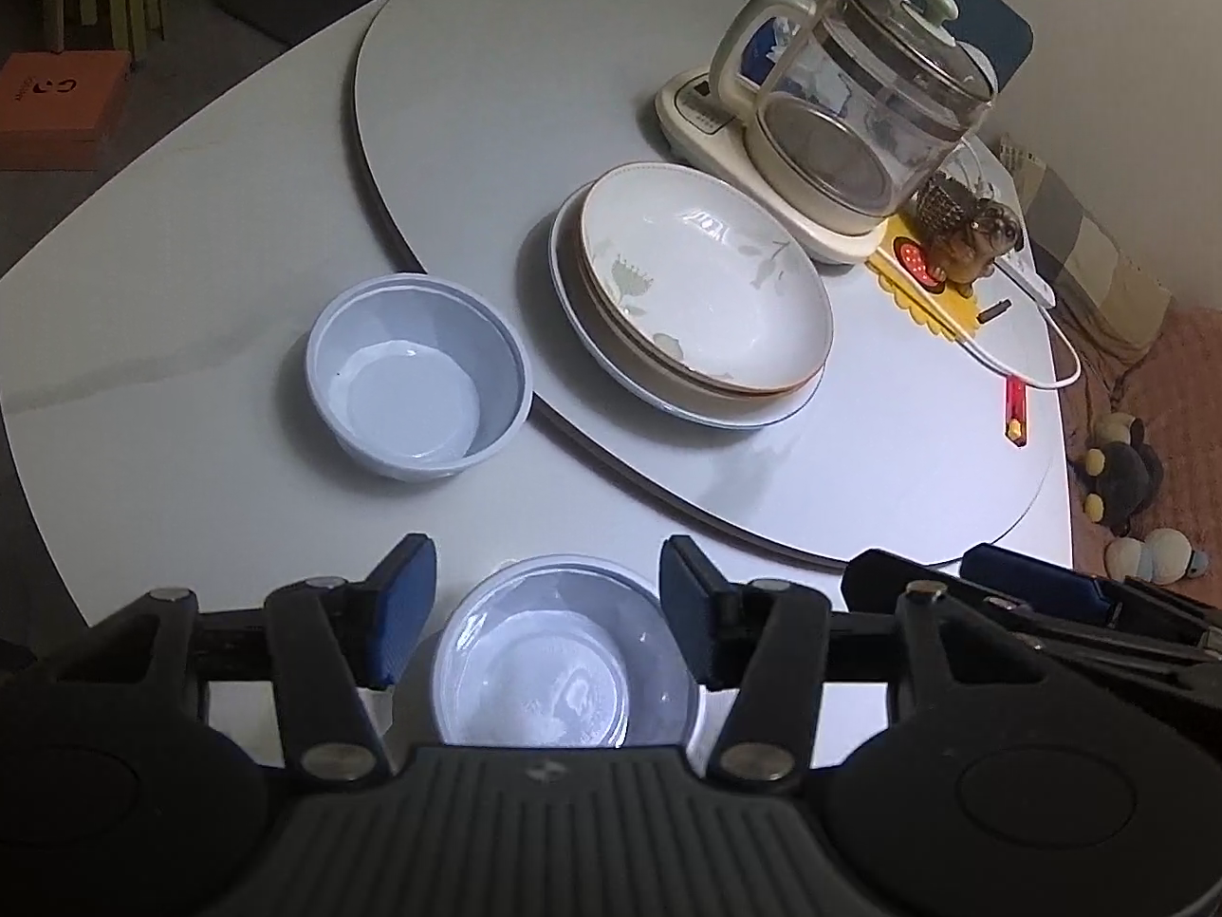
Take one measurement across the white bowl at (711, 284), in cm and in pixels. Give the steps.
True size ~ 18.5 cm
Opposite edges: (603, 177), (807, 381)
Size in pixels = sqrt((807 - 603)**2 + (381 - 177)**2) = 288 px
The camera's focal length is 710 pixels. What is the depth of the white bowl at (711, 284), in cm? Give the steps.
Depth = focal length * true size / size in pixels = 710 * 18.5 / 288 = 45.6 cm
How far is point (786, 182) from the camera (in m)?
0.540
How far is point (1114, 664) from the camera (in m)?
0.104
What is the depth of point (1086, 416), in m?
1.393
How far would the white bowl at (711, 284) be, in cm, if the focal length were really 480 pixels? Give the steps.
Depth = focal length * true size / size in pixels = 480 * 18.5 / 288 = 30.8 cm
